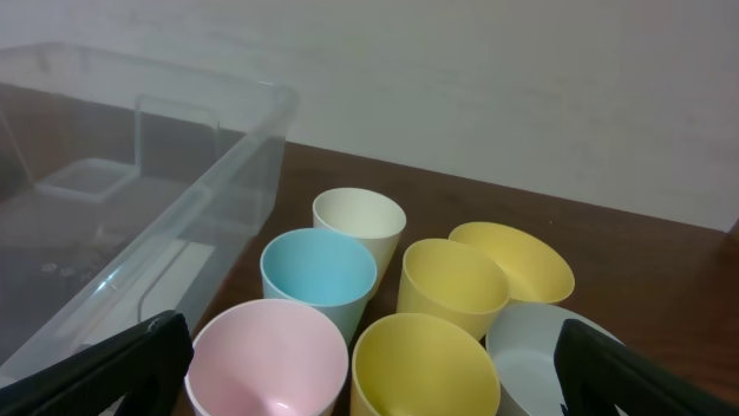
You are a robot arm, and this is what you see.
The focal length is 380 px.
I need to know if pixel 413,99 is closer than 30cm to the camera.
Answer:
no
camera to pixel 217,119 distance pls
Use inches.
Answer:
Approximately 16.3in.
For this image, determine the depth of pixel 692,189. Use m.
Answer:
Depth: 0.583m.
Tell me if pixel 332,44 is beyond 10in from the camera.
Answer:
yes
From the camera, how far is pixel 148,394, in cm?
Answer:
8.3cm.
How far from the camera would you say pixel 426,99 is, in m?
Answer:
Maybe 0.562m.
